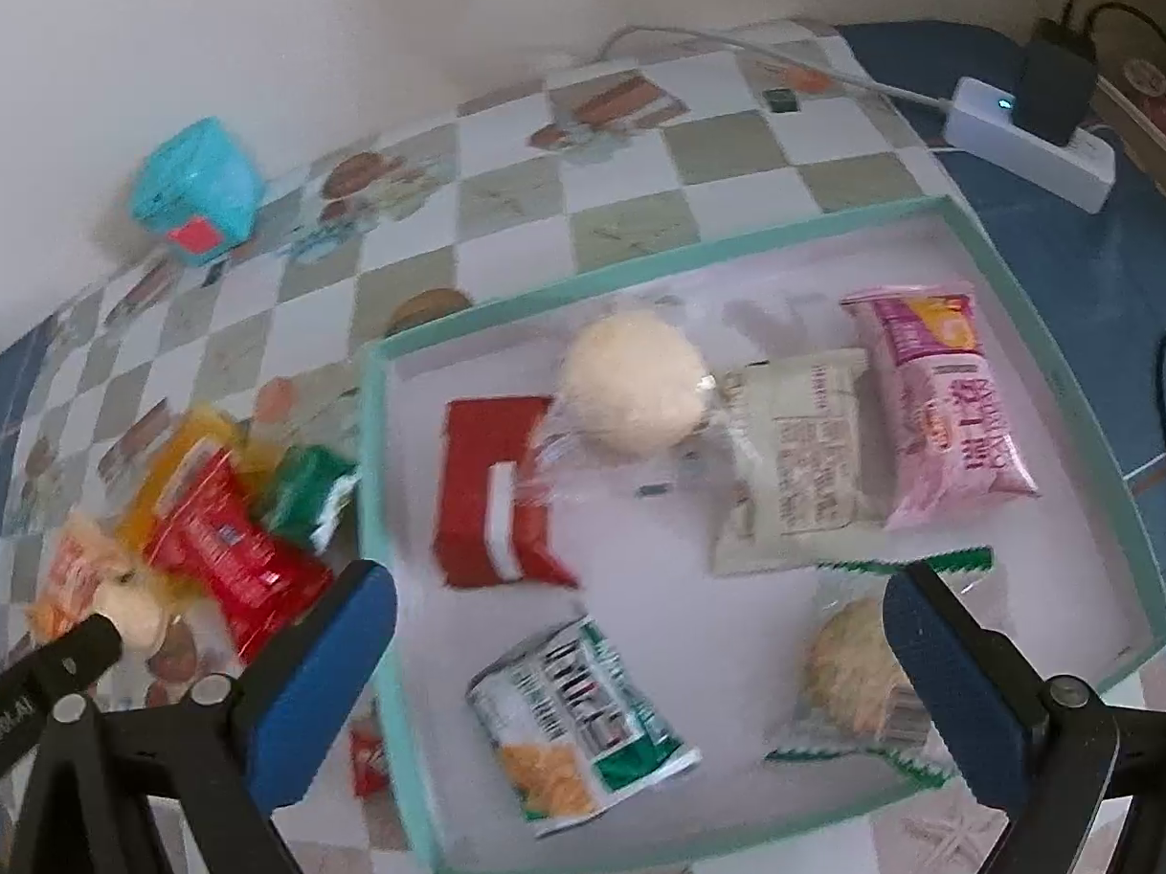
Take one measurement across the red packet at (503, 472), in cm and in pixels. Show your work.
Physical size: about 7.3 cm
Edges: (503, 397), (505, 582)
Size in the image = sqrt((505 - 503)^2 + (582 - 397)^2) = 185 px
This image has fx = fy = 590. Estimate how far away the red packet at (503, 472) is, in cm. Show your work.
Depth = focal length * physical size / size in the image = 590 * 7.3 / 185 = 23.3 cm
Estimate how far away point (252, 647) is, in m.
0.21
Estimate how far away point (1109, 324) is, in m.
0.24
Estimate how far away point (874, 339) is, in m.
0.22
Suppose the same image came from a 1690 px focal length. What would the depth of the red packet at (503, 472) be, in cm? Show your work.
Depth = focal length * physical size / size in the image = 1690 * 7.3 / 185 = 66.7 cm
